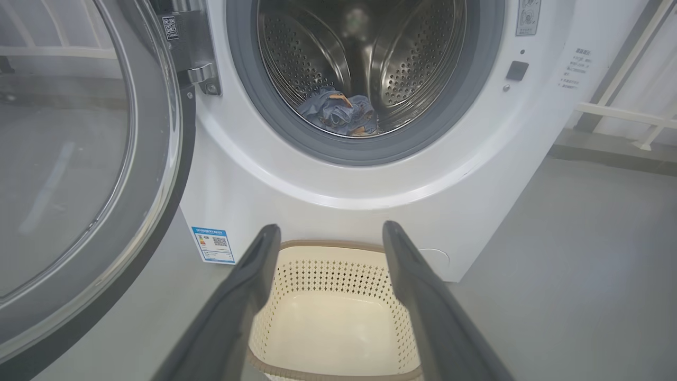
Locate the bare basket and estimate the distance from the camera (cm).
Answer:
(328, 244), 45.2 cm

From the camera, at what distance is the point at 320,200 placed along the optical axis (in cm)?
41.1

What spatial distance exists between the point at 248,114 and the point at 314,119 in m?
0.125

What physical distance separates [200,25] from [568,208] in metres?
1.085

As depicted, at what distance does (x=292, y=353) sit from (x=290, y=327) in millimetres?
43

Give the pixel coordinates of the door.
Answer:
(180, 158)

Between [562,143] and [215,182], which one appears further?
[562,143]

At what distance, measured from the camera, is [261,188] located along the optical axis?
391 millimetres

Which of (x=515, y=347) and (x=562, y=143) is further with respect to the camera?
(x=562, y=143)

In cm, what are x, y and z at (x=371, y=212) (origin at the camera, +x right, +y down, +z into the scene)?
(5.3, 4.4, 41.6)

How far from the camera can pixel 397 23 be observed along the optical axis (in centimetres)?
51.5

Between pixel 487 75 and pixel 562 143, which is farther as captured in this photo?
pixel 562 143

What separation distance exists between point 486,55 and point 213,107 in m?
0.335

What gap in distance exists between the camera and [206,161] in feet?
1.202

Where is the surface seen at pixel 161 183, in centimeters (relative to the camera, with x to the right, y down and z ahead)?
(-14.4, -0.2, 20.7)

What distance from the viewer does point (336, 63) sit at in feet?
1.926

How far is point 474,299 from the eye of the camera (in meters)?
0.527

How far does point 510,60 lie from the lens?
287 millimetres

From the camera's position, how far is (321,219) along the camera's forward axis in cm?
42.9
